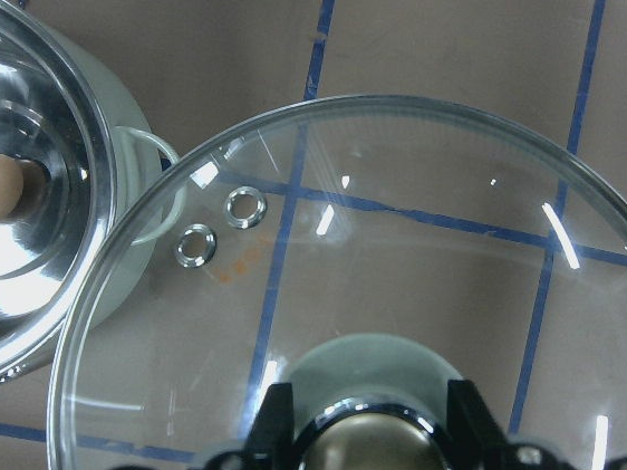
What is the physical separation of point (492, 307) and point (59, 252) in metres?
0.353

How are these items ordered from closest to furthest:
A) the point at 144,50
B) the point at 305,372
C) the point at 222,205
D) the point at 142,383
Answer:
the point at 305,372 → the point at 222,205 → the point at 142,383 → the point at 144,50

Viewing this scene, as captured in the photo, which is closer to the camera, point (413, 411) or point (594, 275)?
point (413, 411)

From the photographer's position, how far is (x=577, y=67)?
448 mm

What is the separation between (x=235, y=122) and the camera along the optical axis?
432 millimetres

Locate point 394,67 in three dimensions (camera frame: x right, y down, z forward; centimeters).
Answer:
(6.9, -14.3, 43.8)

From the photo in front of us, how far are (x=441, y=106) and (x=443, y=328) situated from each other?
296 mm

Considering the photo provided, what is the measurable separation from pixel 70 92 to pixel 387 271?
10.65 inches

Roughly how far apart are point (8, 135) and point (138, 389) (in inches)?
8.08

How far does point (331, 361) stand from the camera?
152 millimetres

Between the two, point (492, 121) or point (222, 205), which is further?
point (222, 205)

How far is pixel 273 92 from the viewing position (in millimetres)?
433

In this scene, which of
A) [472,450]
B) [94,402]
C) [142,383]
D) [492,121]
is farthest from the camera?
[142,383]

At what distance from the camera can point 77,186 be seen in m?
0.379

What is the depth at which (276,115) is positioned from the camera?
0.643ft

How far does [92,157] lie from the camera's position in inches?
11.94

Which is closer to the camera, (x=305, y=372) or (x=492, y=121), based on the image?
(x=305, y=372)

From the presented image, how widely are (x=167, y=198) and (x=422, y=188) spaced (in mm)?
259

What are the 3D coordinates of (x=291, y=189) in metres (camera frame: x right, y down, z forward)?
(-0.016, -0.034, 0.391)

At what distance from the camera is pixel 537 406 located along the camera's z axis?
0.462 metres

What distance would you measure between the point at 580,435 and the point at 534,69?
327 millimetres

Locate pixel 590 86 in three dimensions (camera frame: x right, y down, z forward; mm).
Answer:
(246, -132, 450)

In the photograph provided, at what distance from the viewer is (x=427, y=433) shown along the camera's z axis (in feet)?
0.424
